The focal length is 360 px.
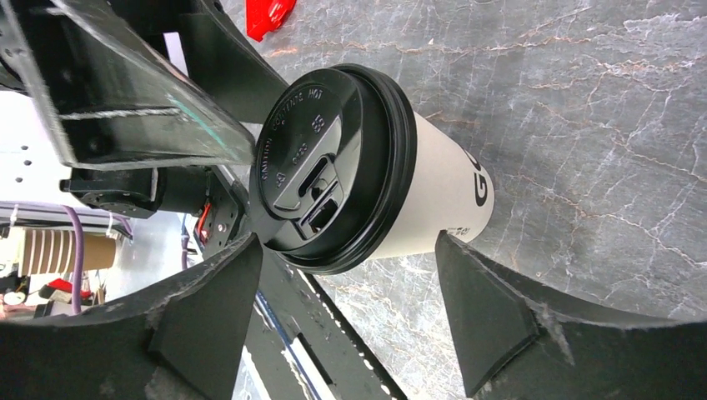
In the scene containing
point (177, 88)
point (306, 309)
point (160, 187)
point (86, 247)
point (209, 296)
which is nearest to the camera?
point (209, 296)

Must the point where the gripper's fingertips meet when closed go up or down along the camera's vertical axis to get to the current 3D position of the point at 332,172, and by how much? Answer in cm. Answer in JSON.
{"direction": "up", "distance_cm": 2.7}

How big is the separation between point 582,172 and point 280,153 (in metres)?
0.151

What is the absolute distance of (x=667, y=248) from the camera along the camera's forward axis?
156mm

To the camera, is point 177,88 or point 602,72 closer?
point 177,88

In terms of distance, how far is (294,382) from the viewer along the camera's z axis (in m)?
0.313

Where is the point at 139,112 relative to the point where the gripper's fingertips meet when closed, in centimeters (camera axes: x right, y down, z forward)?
(-8.9, -5.5, 0.3)

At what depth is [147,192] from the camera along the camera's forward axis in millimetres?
398

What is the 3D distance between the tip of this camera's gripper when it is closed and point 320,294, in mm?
175

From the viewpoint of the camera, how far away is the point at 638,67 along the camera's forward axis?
0.566 feet

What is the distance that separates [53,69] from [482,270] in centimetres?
17.6

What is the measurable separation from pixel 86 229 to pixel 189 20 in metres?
0.715

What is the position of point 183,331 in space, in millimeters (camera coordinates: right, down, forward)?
(-38, 30, 82)

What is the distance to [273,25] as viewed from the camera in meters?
0.418

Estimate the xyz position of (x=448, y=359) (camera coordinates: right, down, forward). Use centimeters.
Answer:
(5.9, 9.8, 22.1)

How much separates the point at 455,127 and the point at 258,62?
13.0 cm

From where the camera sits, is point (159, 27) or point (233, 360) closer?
point (233, 360)

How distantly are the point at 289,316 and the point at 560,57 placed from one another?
28.9 centimetres

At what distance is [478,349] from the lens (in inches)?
4.02

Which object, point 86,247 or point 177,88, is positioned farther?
point 86,247

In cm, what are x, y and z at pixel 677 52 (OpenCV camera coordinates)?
(14.8, -6.8, 16.3)

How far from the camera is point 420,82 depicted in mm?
264

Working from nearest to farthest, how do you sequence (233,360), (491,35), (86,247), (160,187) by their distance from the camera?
(233,360)
(491,35)
(160,187)
(86,247)

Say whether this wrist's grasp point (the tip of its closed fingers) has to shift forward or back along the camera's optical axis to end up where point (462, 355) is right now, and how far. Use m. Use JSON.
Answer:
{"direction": "back", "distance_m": 0.034}

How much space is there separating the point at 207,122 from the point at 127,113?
0.036 meters

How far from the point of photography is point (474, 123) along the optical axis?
0.229 meters

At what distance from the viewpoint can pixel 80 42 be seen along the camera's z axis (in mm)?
145
